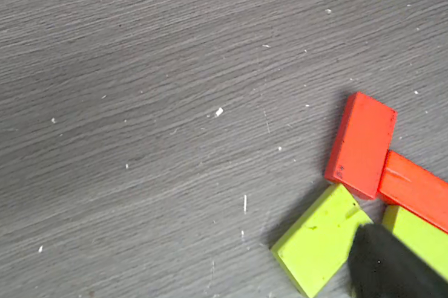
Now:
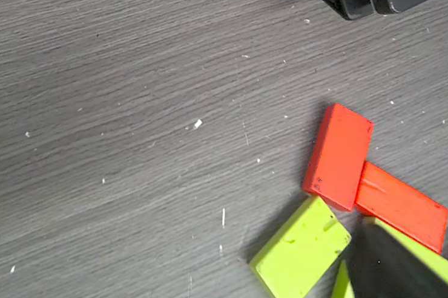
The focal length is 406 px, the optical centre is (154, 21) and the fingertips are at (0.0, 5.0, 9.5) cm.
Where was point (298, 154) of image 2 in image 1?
[320, 142]
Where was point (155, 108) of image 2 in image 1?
[177, 96]
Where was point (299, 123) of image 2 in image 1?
[321, 112]
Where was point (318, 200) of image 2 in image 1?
[340, 188]
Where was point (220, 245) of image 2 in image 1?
[241, 230]
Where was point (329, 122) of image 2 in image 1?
[351, 111]
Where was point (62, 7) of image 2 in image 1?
out of view
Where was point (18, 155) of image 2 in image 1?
[44, 140]
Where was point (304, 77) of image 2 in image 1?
[325, 66]
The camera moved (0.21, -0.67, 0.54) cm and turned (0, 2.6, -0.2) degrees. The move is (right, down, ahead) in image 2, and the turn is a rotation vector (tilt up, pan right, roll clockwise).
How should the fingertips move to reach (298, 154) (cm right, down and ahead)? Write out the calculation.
Match in image 1: (320, 142)
Lens distortion: small, but non-square pixels can throw off triangulation
Depth by eye ≈ 28.1 cm
Right of the camera ≈ 9.9 cm
Down from the camera ≈ 8.6 cm
From the fingertips = (right, down, depth) − fingertips = (9.9, 8.6, 28.1) − (0.0, 5.0, 9.5) = (9.9, 3.6, 18.6) cm
Between the fingers? no
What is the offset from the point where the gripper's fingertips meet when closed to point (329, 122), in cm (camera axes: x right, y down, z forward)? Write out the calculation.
Match in image 1: (351, 111)
Lens distortion: small, but non-square pixels can throw off triangulation
Depth by eye ≈ 27.6 cm
Right of the camera ≈ 11.9 cm
Down from the camera ≈ 6.4 cm
From the fingertips = (right, down, depth) − fingertips = (11.9, 6.4, 27.6) − (0.0, 5.0, 9.5) = (11.9, 1.4, 18.1) cm
Between the fingers? no
